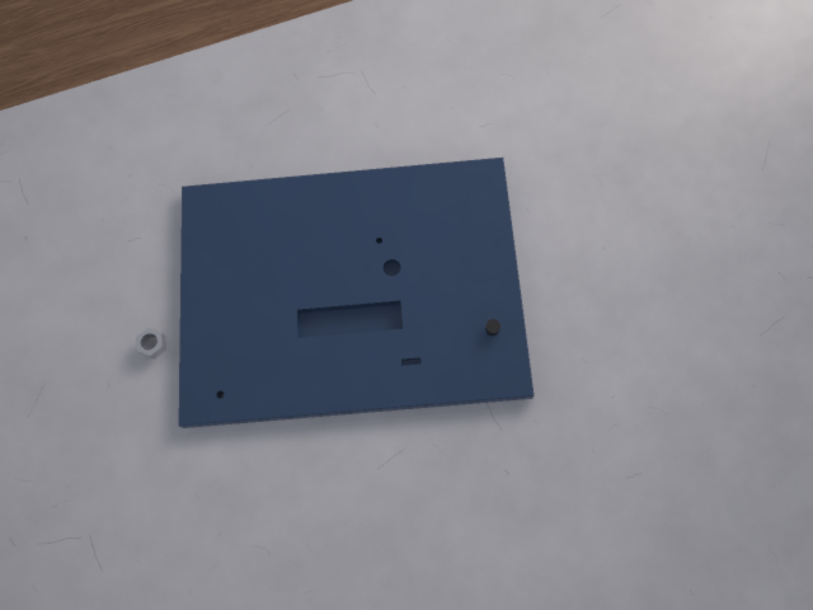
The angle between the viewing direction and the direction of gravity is 18 degrees.
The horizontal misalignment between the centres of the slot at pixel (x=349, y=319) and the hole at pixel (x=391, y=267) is 0.043 meters.
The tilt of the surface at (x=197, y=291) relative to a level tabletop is 0 degrees.
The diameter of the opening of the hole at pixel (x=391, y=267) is 0.011 meters.
